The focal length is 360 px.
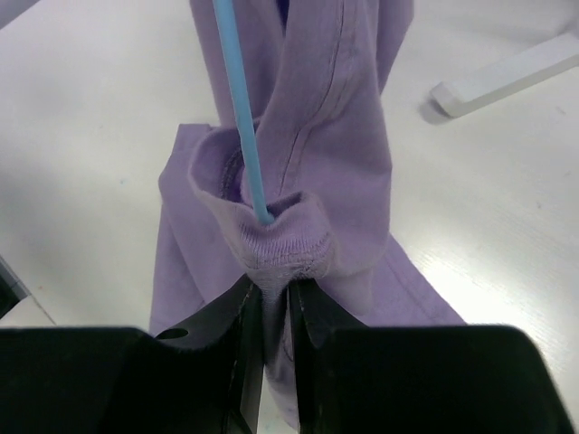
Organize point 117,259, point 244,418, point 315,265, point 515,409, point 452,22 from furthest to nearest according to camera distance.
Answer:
point 452,22 > point 117,259 > point 315,265 > point 244,418 > point 515,409

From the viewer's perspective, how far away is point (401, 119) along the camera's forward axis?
1.169 ft

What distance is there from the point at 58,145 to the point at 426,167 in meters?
0.40

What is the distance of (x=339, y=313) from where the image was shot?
3.45 inches

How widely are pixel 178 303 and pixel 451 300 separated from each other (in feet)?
0.73

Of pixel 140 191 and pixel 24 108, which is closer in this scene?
pixel 140 191

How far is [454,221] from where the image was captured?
30.9 cm

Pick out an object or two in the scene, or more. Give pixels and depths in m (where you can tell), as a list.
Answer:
- ribbed collar [280,244]: 0.121 m
- light-blue hanger [242,117]

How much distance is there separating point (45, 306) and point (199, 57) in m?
0.31

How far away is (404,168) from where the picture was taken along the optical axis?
335mm

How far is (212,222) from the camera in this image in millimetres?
304

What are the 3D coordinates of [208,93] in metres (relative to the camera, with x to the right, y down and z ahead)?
(-0.093, -0.141, 0.399)

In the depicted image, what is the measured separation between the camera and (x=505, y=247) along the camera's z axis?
295 millimetres

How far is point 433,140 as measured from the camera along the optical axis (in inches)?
13.48

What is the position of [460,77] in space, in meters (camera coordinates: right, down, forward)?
(0.175, -0.147, 0.367)

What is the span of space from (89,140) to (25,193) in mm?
86

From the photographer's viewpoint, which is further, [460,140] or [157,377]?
[460,140]

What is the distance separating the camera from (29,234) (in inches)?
14.09
